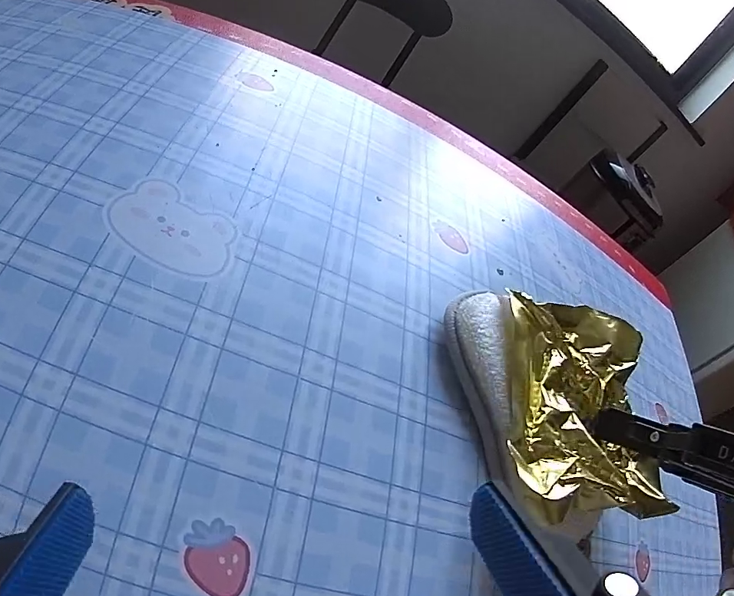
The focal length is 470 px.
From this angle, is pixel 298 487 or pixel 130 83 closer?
pixel 298 487

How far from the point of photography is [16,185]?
0.176m

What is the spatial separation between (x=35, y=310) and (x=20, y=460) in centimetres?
6.1

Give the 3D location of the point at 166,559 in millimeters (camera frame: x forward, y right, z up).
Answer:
(130, -65, -87)

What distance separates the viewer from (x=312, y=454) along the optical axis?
181 millimetres

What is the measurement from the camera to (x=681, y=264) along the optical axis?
1520 millimetres

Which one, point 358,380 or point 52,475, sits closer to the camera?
point 52,475

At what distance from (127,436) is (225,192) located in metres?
0.140

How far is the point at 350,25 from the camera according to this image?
3.415 feet

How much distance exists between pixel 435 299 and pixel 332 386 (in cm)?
9.7

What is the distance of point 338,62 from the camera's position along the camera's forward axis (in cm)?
112.5

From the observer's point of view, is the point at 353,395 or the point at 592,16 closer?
the point at 353,395

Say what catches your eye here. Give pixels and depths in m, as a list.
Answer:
- blue checked tablecloth [53, 325]: 0.153 m
- crumpled gold foil wrapper [569, 402]: 0.240 m
- black stool [395, 1]: 0.842 m

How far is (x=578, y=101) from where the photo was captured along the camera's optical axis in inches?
48.01

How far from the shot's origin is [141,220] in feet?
0.661

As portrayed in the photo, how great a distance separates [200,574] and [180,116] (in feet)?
0.815

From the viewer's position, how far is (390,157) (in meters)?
0.341

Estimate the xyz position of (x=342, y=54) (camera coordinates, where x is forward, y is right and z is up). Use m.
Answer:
(1.110, -0.038, 0.631)
